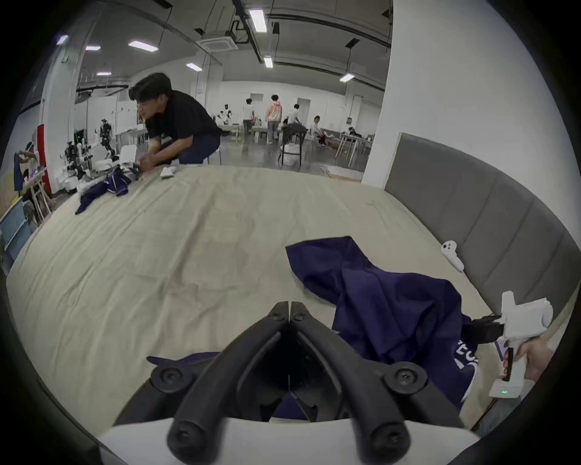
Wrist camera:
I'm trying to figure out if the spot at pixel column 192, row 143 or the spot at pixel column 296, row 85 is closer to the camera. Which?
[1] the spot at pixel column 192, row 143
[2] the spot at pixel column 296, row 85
[1] the spot at pixel column 192, row 143

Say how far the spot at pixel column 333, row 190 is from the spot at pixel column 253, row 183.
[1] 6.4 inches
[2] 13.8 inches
[2] 13.8 inches

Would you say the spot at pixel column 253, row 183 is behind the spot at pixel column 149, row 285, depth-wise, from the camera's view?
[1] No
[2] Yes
[2] Yes

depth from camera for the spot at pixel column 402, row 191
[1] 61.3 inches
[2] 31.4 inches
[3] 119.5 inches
[2] 31.4 inches

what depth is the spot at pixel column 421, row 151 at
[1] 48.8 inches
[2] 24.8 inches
[2] 24.8 inches

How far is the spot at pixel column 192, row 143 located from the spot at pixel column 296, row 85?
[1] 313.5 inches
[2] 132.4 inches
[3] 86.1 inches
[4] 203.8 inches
[1] 313.5 inches

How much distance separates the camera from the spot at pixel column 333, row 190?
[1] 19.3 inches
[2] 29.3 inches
[2] 29.3 inches

